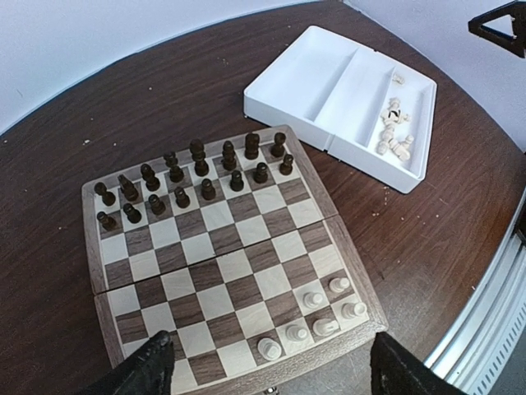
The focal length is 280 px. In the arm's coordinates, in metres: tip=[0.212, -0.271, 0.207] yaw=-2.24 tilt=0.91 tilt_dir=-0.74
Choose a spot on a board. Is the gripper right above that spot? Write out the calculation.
Board: pixel (218, 271)
Where the gripper would land: (257, 343)
Offset right in the picture ≈ -0.041 m
Offset up in the picture ≈ 0.070 m
Picture right, in the arm's axes = (cos(yaw), sin(yaw)) = (cos(-2.24), sin(-2.24)) = (-0.620, -0.784)
Picture up, in the arm's axes = (-sin(yaw), cos(yaw)) = (0.784, -0.620)
Move = offset right · picture right + offset up · picture up = -0.041 · (-0.620, -0.784) + 0.070 · (0.784, -0.620) = (0.080, -0.011) m
Goal = tip + move = (0.212, -0.271) + (0.080, -0.011) = (0.292, -0.282) m
Distance to move = √(0.080² + (-0.011)²) = 0.081 m
Lined up (within 0.02 m)? 0.081 ≥ 0.02, so no
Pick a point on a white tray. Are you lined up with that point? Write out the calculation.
White tray: pixel (329, 86)
Where the gripper would land: (257, 343)
Offset right in the picture ≈ 0.114 m
Offset up in the picture ≈ 0.389 m
Picture right, in the arm's axes = (cos(yaw), sin(yaw)) = (cos(-2.24), sin(-2.24)) = (-0.620, -0.784)
Picture up, in the arm's axes = (-sin(yaw), cos(yaw)) = (0.784, -0.620)
Move = offset right · picture right + offset up · picture up = 0.114 · (-0.620, -0.784) + 0.389 · (0.784, -0.620) = (0.234, -0.331) m
Goal = tip + move = (0.212, -0.271) + (0.234, -0.331) = (0.446, -0.602) m
Distance to move = √(0.234² + (-0.331)²) = 0.405 m
Lined up (within 0.02 m)? 0.405 ≥ 0.02, so no
